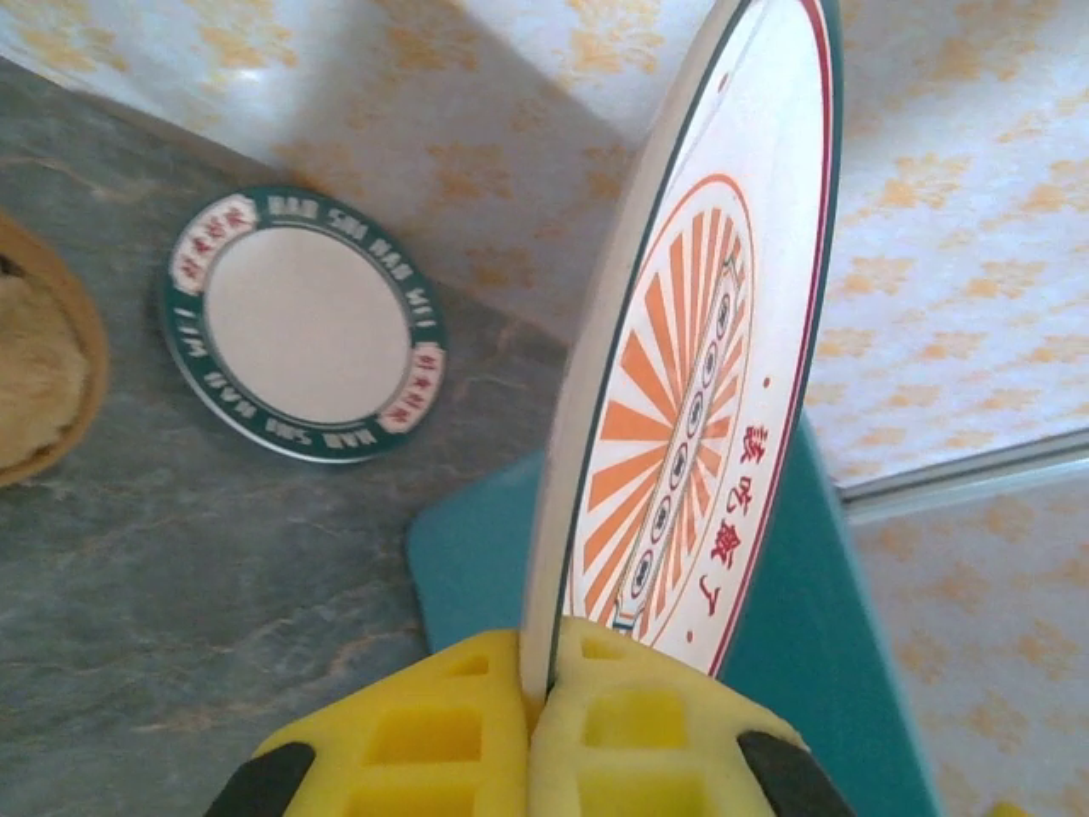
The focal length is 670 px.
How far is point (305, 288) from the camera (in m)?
0.419
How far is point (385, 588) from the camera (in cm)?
39.9
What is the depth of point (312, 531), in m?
0.380
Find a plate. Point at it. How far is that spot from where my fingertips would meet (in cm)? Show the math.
Where the fingertips would meet: at (544, 657), depth ≈ 9.4 cm
Plate: at (303, 322), depth ≈ 41.3 cm
Forward = object depth - fingertip depth = 41.3 - 9.4 = 31.9 cm
Right of the fingertips ≈ -14.5 cm
Down from the fingertips ≈ -8.9 cm
Straight-line distance = √(forward² + right² + down²) = √(31.9² + (-14.5)² + (-8.9)²) = 36.2 cm
